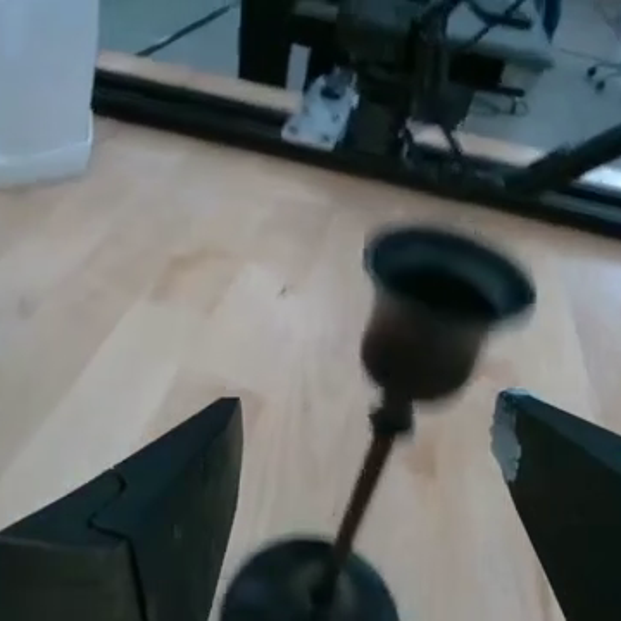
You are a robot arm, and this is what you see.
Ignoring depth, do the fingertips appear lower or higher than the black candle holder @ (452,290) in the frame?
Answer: lower
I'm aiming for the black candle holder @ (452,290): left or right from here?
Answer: right
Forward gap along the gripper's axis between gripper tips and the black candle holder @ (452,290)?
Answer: 0.008 m
